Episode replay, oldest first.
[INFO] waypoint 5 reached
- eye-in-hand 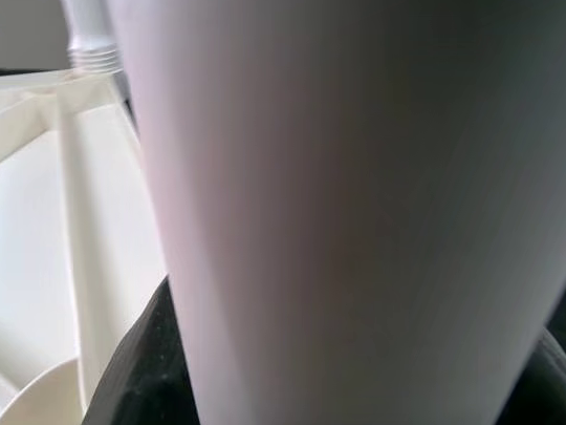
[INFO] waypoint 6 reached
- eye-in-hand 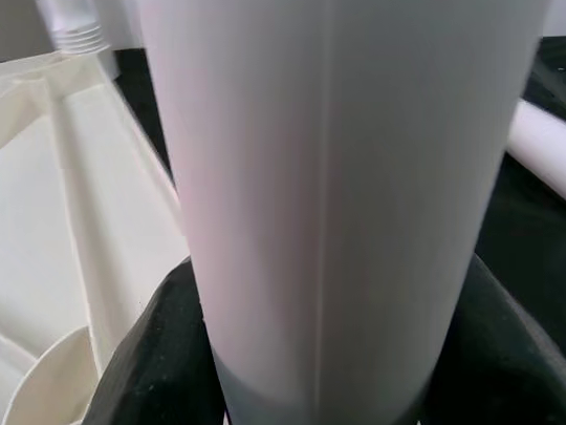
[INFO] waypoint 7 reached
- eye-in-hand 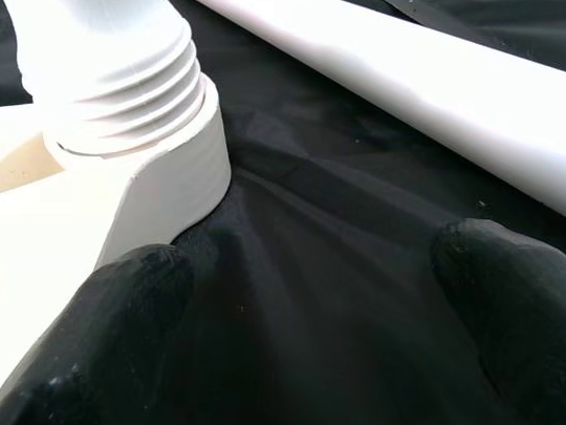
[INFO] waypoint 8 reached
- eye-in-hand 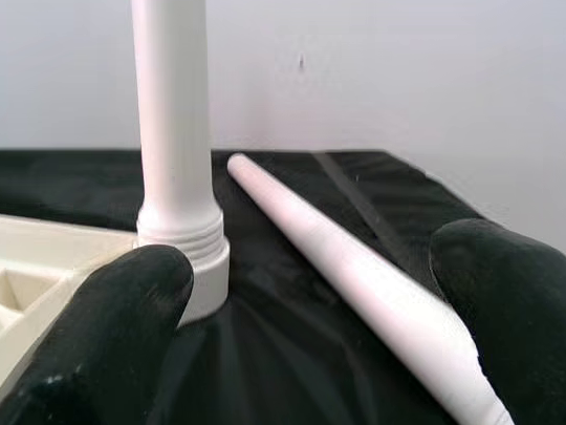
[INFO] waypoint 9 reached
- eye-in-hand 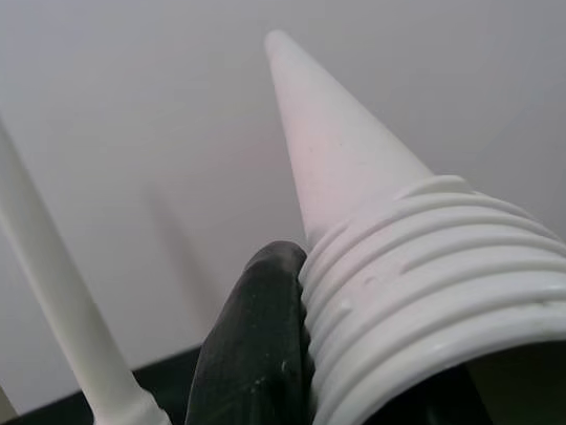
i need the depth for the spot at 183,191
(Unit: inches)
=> Approx. 16.8 inches.
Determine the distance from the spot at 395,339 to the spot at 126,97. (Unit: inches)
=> Approx. 16.3 inches.
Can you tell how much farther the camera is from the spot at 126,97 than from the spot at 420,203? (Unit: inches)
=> Approx. 13.9 inches.
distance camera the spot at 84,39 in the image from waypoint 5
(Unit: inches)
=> Approx. 17.4 inches.
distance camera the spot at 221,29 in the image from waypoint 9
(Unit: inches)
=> Approx. 15.5 inches.
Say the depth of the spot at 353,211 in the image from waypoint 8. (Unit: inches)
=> Approx. 17.3 inches.
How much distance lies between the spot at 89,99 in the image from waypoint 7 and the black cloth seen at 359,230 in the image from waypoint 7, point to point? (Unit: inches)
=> Approx. 3.7 inches.
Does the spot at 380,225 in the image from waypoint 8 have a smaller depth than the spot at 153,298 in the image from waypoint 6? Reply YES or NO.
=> NO.
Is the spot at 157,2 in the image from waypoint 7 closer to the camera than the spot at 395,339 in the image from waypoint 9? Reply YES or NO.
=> NO.
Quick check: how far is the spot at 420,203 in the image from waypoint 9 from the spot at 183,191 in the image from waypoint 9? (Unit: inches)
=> Approx. 15.1 inches.
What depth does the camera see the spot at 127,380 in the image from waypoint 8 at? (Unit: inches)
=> Approx. 2.5 inches.
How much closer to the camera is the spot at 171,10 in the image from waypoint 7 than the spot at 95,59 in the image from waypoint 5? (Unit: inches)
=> 12.8 inches.
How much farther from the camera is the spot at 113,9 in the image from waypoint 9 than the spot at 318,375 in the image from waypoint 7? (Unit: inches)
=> 11.0 inches.
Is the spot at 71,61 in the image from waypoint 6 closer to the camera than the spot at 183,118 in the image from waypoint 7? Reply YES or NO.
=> NO.
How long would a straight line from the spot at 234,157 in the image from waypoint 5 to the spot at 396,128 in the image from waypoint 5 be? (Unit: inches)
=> Approx. 0.7 inches.
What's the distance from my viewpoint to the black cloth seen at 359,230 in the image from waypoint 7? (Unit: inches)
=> Approx. 5.8 inches.
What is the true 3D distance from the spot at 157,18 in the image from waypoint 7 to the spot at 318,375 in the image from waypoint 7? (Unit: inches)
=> Approx. 4.1 inches.
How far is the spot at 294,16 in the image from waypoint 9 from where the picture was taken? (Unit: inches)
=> Approx. 15.2 inches.
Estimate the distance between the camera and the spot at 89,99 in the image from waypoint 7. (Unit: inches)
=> Approx. 4.4 inches.
